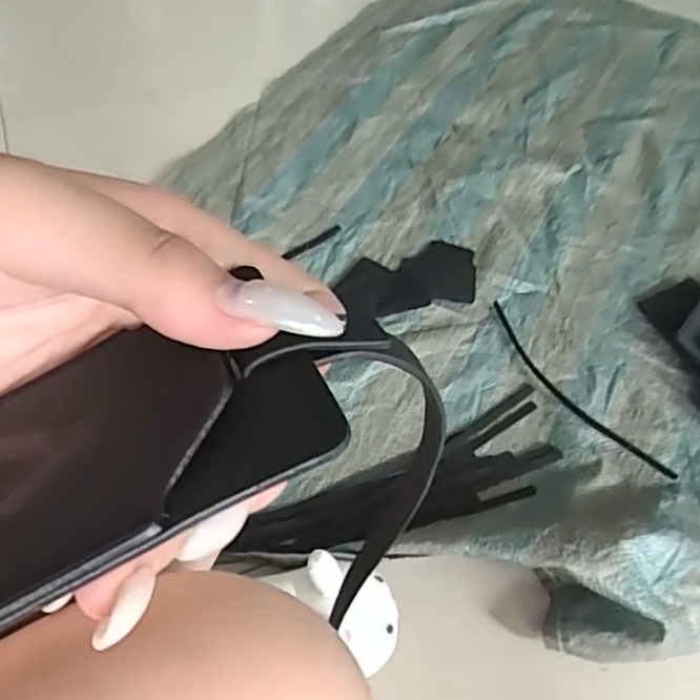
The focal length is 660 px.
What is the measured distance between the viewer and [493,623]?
2.059 ft

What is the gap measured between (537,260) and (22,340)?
86.6 cm

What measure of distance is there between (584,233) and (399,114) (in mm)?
403

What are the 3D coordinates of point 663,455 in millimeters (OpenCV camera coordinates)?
(360, 121, 753)

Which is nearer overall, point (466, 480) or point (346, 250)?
point (466, 480)

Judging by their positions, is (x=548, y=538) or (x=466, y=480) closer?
(x=548, y=538)

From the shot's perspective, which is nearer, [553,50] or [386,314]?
[386,314]

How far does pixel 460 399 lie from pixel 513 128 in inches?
23.02

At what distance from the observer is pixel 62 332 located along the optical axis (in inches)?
5.66

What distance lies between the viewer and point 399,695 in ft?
1.842

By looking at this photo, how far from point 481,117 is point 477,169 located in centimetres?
17.1

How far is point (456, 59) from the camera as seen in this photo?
1.247 meters

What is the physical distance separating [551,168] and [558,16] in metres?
0.532

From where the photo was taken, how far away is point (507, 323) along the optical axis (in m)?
0.864

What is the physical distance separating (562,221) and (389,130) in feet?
1.119

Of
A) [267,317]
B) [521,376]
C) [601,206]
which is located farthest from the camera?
[601,206]

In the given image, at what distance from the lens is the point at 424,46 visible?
50.83 inches

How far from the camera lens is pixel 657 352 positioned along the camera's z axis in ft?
2.784

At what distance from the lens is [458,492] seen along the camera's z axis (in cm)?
70.7

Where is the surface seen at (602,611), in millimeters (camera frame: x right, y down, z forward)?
(233, 241, 605)

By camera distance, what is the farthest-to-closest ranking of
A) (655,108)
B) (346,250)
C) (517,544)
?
(655,108)
(346,250)
(517,544)

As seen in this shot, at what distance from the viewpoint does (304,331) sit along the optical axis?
110mm

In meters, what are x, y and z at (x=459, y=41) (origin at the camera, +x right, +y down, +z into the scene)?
(0.218, -0.611, 1.298)
